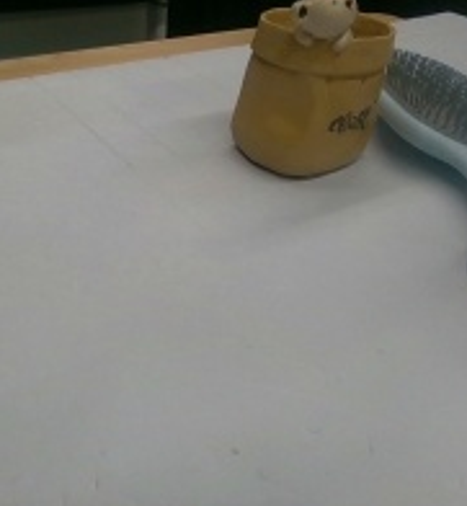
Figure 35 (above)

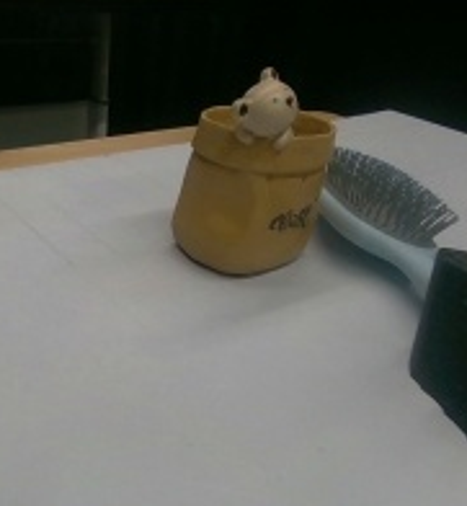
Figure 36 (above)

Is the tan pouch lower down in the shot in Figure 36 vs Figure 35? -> yes
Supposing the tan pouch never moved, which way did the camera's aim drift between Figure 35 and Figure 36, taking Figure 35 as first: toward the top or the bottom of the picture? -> the top
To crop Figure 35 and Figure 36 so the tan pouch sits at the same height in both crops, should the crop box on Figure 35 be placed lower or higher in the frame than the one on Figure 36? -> higher
